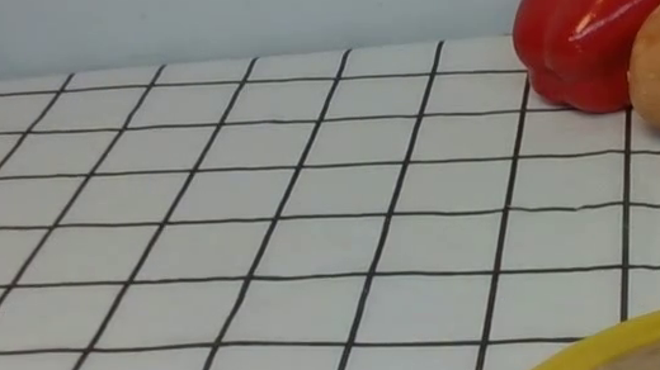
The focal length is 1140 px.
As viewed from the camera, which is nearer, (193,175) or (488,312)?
(488,312)

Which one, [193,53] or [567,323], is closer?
[567,323]

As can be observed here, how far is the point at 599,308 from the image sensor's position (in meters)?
0.364

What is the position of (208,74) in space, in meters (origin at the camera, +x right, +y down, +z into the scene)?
(-0.057, -0.053, 0.570)

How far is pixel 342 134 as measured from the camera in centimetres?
49.6

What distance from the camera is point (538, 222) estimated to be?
0.413 meters

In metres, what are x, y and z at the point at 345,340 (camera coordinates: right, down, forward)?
(0.005, 0.051, 0.378)

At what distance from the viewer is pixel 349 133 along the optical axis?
1.629ft

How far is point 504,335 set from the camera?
36.4 cm

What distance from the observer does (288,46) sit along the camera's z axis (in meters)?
0.576

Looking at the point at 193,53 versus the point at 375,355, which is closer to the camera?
the point at 375,355

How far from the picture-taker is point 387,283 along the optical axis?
400 millimetres

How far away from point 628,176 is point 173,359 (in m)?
0.179

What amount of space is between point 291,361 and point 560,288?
0.302 feet

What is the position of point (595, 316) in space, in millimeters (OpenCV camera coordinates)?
(85, 43, 362)

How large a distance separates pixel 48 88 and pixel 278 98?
12.2 centimetres

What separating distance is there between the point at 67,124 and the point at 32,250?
104 millimetres

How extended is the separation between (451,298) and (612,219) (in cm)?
6.9

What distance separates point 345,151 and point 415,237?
2.98 inches

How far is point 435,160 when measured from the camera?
0.463 meters

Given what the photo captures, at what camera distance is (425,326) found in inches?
14.81
